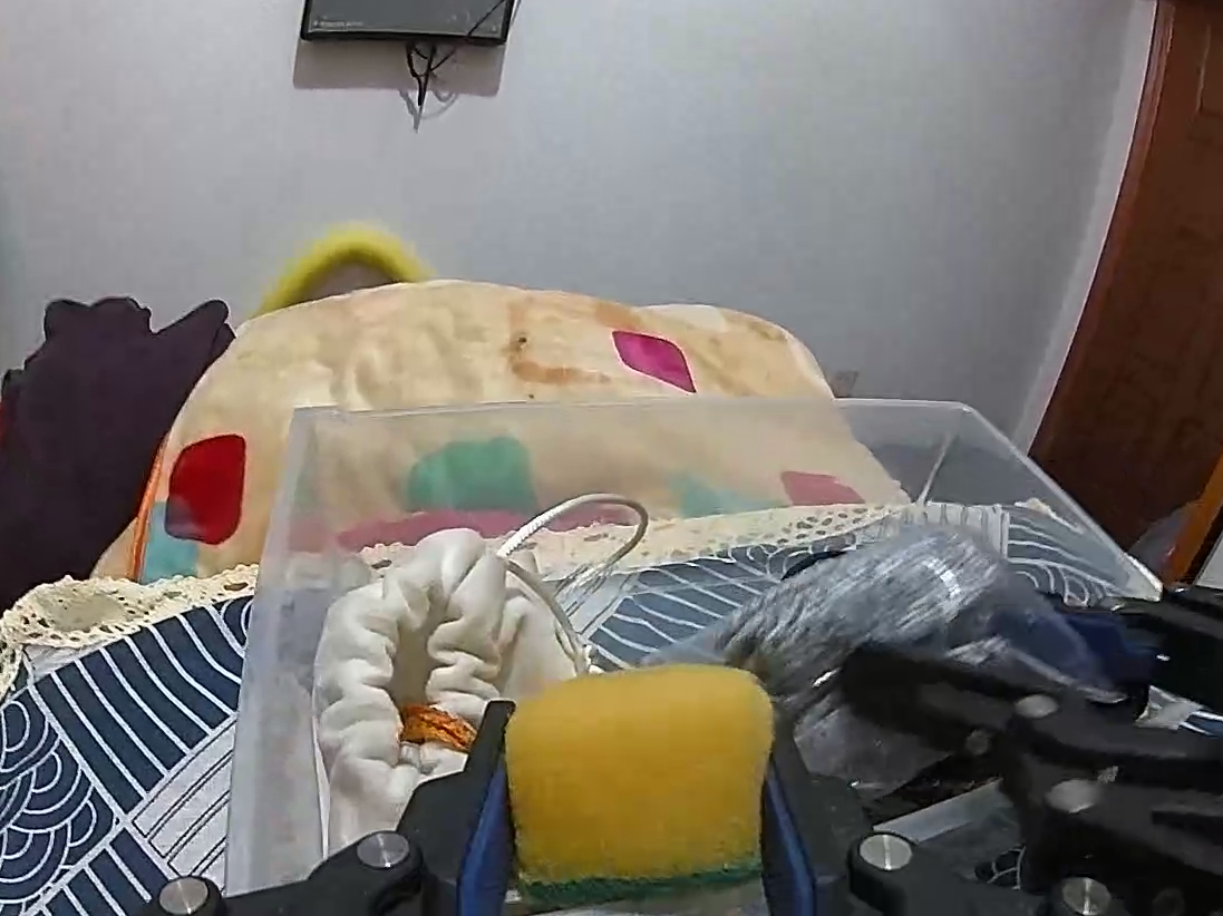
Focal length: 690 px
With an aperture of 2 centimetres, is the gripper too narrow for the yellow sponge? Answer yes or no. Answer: Yes.
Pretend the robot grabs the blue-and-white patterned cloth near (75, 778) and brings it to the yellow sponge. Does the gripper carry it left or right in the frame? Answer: Right.
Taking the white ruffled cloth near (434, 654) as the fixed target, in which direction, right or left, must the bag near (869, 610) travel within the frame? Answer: Left.
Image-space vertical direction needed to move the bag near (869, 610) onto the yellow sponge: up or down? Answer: Down.
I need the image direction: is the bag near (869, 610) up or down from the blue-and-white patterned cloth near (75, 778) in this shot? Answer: Up.
